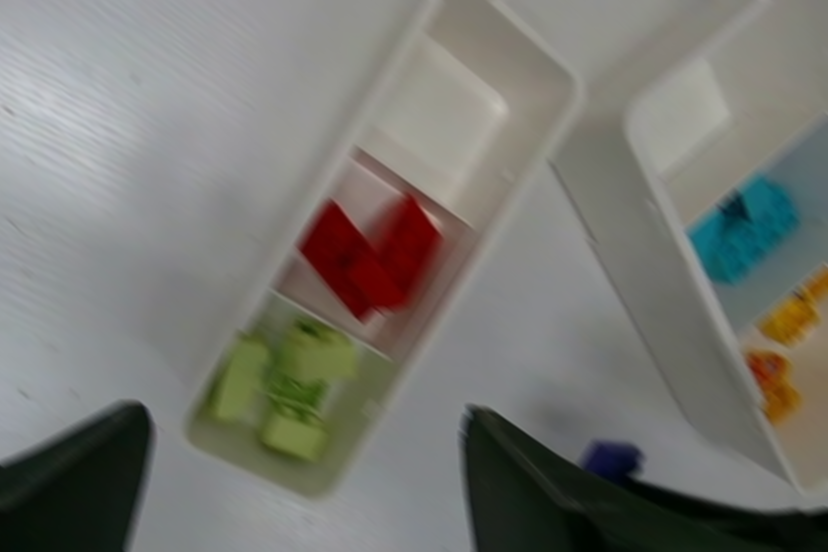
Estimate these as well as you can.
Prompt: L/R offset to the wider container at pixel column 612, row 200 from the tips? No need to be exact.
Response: right by 17 centimeters

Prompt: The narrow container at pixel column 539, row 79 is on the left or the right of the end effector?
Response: right

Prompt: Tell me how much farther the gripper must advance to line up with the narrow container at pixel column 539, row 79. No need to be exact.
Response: 24 centimeters

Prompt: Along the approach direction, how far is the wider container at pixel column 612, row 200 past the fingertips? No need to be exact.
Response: 21 centimeters

